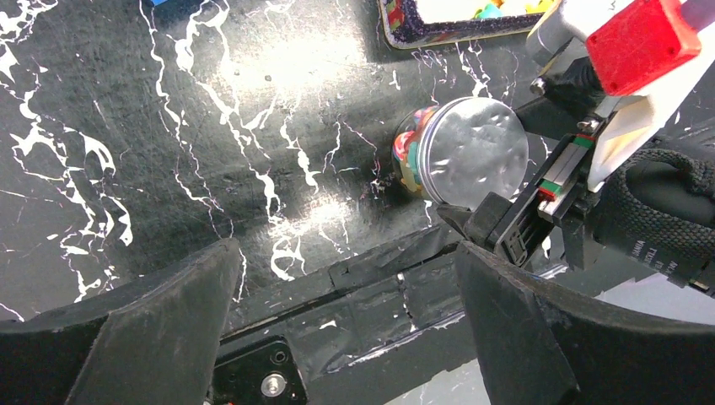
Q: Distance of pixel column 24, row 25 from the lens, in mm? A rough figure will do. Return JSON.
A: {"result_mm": 223}
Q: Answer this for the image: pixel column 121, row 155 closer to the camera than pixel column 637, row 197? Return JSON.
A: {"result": false}
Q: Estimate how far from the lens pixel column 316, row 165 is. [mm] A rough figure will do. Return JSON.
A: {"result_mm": 292}
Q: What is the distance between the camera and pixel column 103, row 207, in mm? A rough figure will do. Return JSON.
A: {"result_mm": 251}
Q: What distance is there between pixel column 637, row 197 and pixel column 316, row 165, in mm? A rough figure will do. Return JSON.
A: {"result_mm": 206}
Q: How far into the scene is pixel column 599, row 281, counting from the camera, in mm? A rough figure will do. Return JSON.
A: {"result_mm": 407}
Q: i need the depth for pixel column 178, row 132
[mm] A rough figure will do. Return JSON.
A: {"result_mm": 258}
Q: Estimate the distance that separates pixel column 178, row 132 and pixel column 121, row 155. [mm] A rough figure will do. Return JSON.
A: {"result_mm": 41}
